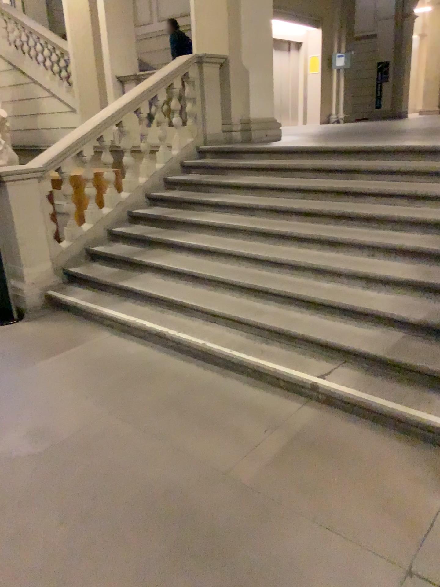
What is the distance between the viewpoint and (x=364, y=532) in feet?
6.58

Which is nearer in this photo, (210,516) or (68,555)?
(68,555)

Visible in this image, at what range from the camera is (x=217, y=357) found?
3.44 m

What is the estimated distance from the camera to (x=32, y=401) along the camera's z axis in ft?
10.1

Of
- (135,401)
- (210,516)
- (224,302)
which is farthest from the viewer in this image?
(224,302)

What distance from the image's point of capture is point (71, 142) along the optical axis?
4875 millimetres

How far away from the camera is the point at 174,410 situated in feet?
9.55

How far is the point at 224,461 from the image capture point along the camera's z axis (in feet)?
8.05

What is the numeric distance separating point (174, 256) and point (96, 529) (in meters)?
2.68

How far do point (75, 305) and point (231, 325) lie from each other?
1.56m

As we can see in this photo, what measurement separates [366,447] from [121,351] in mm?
1959

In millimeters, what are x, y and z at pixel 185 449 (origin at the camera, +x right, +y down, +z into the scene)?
(-176, 854, 2555)

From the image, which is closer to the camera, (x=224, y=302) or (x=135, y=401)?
(x=135, y=401)

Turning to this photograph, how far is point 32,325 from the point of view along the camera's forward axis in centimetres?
431

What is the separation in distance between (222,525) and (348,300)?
173 centimetres

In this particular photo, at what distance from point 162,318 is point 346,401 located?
5.39ft

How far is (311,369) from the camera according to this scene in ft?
10.1

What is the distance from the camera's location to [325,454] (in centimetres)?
247

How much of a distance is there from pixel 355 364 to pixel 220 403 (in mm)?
886

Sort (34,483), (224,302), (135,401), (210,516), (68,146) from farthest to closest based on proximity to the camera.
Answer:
(68,146), (224,302), (135,401), (34,483), (210,516)

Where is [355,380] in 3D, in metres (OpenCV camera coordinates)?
(0.81, 0.56, 2.88)

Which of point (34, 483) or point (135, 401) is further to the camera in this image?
point (135, 401)

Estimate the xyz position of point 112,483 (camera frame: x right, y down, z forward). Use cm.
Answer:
(-51, 95, 234)
